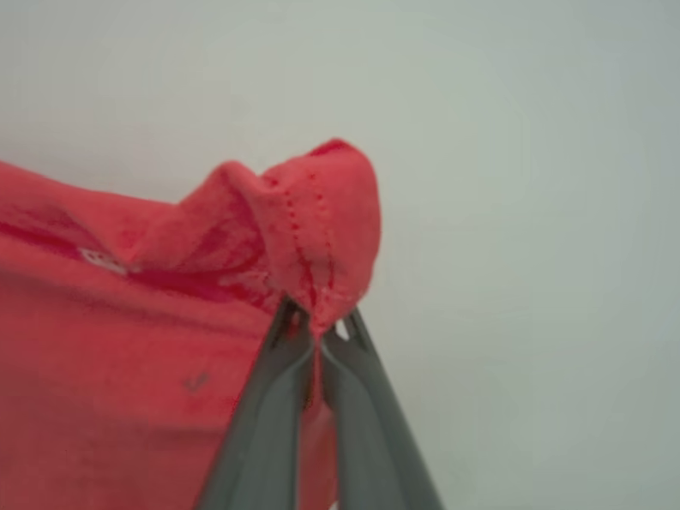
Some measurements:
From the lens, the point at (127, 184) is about 23 cm away.
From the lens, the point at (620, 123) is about 20 cm away.
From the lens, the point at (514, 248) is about 23 cm away.
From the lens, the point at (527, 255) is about 23 cm away.
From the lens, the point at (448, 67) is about 20 cm away.
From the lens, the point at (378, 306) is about 25 cm away.
